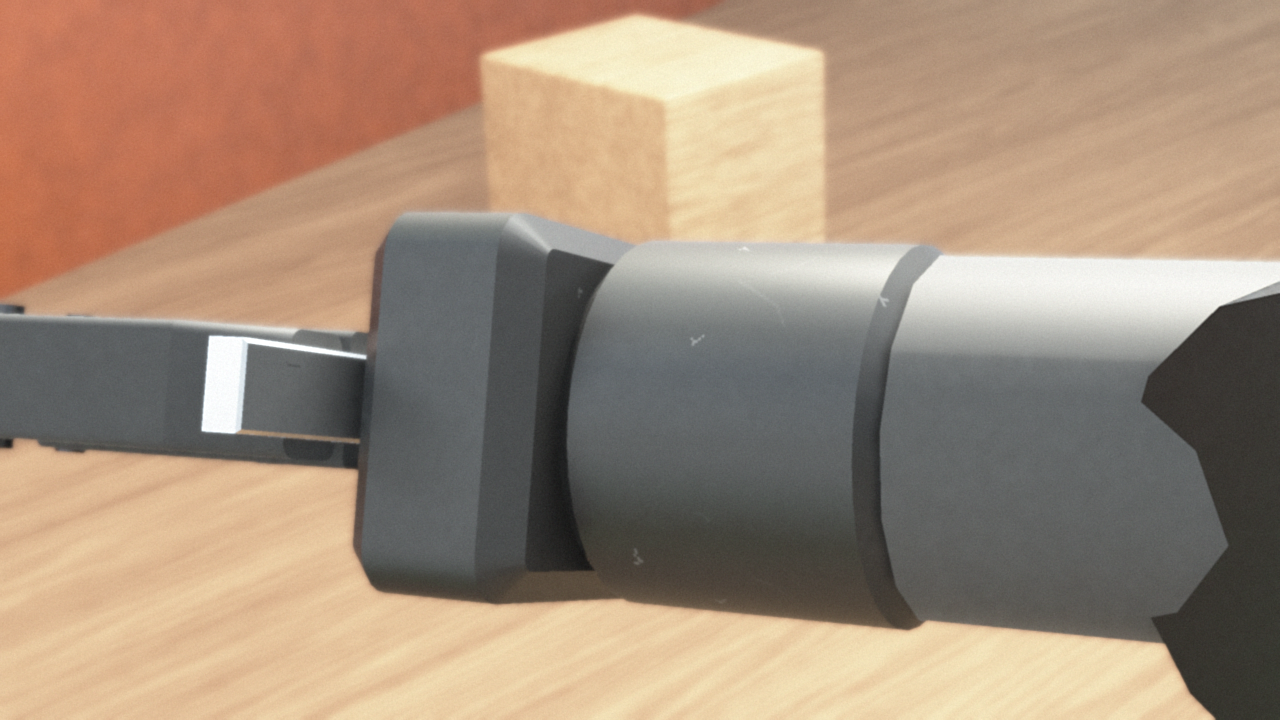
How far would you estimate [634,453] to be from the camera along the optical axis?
272 millimetres

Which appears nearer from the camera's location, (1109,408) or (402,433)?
(1109,408)

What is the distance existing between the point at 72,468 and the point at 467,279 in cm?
272.1

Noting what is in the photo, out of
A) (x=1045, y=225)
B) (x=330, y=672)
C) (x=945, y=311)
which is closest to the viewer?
(x=945, y=311)

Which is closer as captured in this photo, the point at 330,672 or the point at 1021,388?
the point at 1021,388

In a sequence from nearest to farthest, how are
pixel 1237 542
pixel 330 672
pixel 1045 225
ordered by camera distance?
pixel 1237 542 → pixel 330 672 → pixel 1045 225

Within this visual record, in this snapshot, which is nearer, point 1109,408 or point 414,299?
point 1109,408

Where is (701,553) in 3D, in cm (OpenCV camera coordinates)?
(0.8, 2.5, 27.3)

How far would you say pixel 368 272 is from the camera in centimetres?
357.4

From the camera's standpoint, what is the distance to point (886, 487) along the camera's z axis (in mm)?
259

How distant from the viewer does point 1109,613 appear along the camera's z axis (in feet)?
0.839

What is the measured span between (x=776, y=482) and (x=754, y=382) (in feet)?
0.042

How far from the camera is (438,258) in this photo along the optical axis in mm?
277

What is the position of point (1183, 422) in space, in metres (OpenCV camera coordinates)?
(0.061, 0.007, 0.242)

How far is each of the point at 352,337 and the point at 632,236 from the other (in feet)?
9.474

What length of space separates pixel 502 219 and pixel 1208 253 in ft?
11.036

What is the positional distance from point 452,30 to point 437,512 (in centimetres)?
422.0

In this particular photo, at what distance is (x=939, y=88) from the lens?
4507 millimetres

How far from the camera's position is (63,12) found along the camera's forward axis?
11.571 ft

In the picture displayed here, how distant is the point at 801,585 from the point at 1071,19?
4930 millimetres

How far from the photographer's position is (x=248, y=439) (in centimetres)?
28.0

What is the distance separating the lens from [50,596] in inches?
100.35

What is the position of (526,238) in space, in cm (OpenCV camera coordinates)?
(-1.5, -1.6, 27.5)
